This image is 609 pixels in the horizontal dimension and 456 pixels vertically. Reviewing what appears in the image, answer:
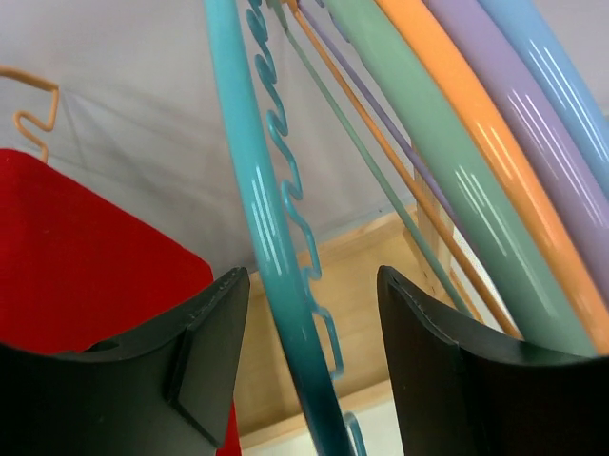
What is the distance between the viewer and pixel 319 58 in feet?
1.31

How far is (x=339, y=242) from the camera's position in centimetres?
58.5

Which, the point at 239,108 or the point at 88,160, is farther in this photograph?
the point at 88,160

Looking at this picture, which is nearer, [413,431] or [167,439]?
[167,439]

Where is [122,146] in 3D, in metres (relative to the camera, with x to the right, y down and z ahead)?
(-0.220, -0.096, 0.434)

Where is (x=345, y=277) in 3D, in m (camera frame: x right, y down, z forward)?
(0.058, 0.078, 0.593)

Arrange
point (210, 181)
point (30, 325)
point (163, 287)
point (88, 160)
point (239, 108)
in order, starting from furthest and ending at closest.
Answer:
point (210, 181), point (88, 160), point (163, 287), point (30, 325), point (239, 108)

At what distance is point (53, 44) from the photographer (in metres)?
0.33

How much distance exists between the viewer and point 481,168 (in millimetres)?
85

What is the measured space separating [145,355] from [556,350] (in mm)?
83

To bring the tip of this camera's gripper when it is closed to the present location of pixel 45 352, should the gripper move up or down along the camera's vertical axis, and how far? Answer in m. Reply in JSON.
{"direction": "down", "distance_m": 0.058}

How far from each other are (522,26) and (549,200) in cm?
4.4

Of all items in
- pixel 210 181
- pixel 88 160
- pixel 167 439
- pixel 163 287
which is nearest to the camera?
pixel 167 439

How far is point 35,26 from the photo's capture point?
31.9 centimetres

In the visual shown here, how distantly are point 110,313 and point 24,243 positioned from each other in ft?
0.25

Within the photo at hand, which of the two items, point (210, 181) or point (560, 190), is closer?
point (560, 190)

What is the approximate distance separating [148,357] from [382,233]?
538mm

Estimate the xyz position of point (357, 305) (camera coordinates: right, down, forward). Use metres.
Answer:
(0.073, 0.117, 0.565)

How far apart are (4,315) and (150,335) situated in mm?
201

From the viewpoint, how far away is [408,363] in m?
0.10

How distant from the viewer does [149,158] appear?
1.493ft

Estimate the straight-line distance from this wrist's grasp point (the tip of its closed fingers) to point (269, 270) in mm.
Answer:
59

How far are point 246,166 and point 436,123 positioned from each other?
47 millimetres

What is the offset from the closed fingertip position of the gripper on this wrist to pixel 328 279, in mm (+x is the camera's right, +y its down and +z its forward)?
(30, 64, 452)

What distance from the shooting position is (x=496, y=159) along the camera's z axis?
84mm

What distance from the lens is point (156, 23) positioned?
34.1 centimetres

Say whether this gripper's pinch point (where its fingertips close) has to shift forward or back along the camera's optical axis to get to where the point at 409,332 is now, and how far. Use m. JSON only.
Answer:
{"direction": "back", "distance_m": 0.050}
